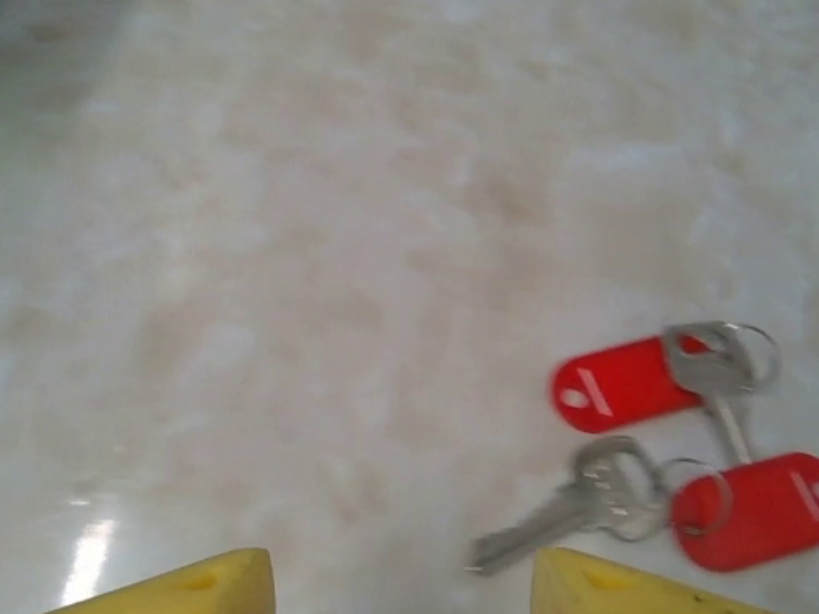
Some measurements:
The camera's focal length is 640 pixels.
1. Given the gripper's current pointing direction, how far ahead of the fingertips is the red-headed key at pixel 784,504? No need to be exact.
approximately 5 centimetres
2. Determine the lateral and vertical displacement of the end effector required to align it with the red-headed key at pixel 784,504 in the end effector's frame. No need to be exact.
right: 9 centimetres; down: 3 centimetres
